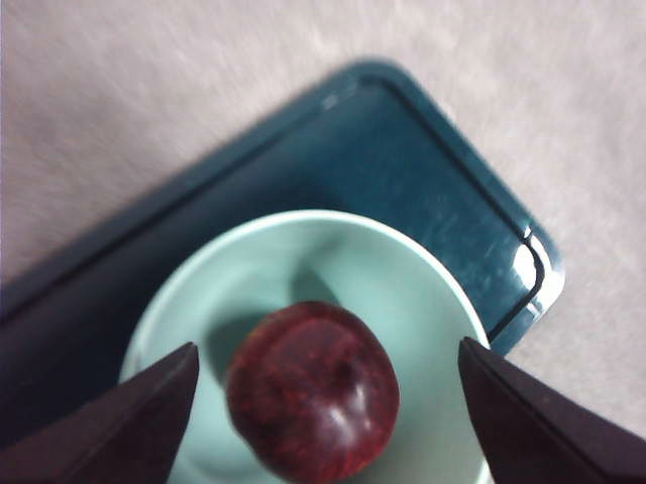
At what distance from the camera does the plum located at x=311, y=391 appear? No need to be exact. ~6 in
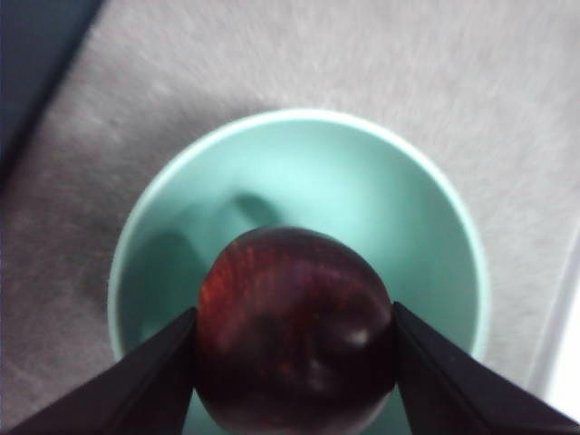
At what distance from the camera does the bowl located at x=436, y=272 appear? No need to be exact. ~6 in
